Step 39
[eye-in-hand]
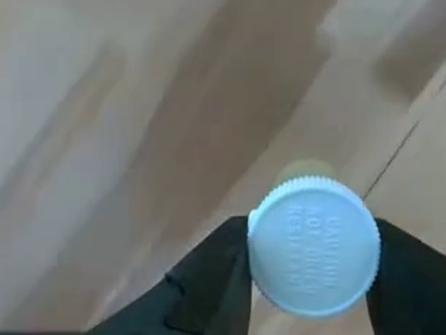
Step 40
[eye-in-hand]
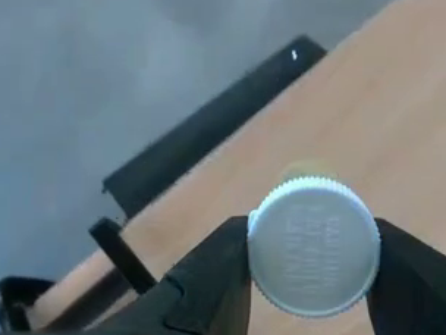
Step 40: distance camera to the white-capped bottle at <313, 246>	3.6 in.
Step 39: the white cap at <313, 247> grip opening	1.1 in.
